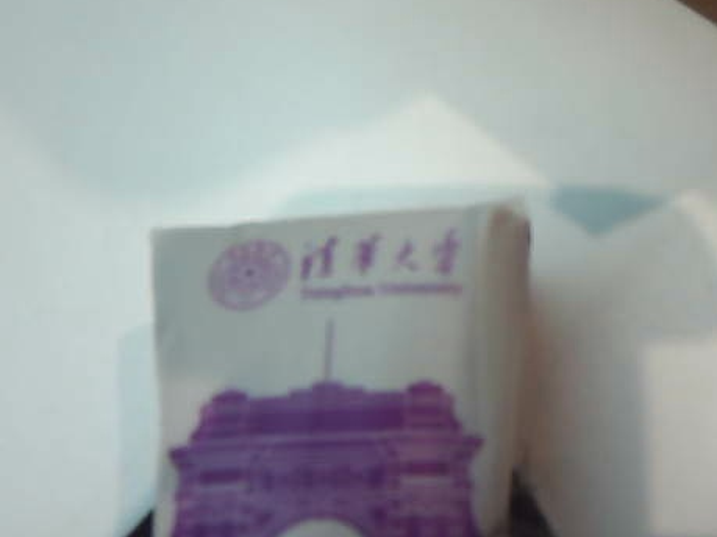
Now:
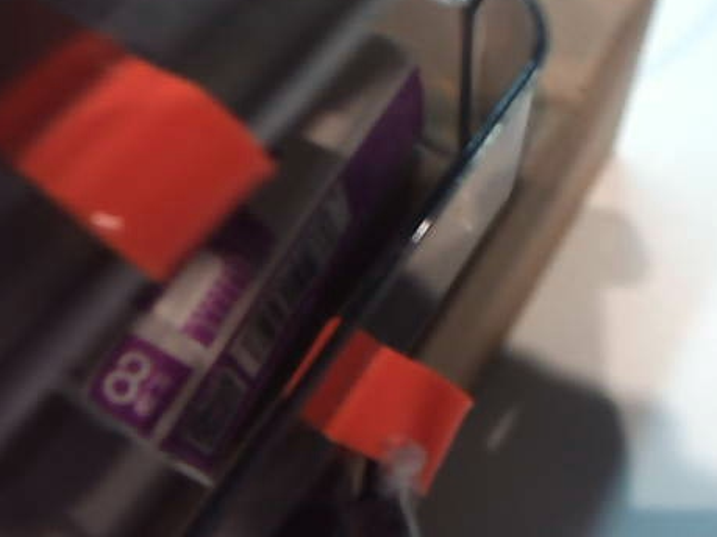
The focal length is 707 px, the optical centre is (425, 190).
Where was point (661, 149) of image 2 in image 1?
out of view
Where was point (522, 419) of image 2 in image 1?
out of view
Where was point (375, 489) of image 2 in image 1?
on the gripper
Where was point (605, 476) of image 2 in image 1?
out of view
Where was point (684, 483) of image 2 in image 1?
out of view
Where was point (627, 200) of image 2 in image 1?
out of view
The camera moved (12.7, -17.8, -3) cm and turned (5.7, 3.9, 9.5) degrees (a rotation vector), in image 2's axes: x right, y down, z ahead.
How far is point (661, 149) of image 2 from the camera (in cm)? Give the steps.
In image 1: out of view, so can't triangulate
Depth ≈ 25.3 cm
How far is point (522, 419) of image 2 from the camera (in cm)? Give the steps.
In image 1: out of view, so can't triangulate
Depth ≈ 21.2 cm
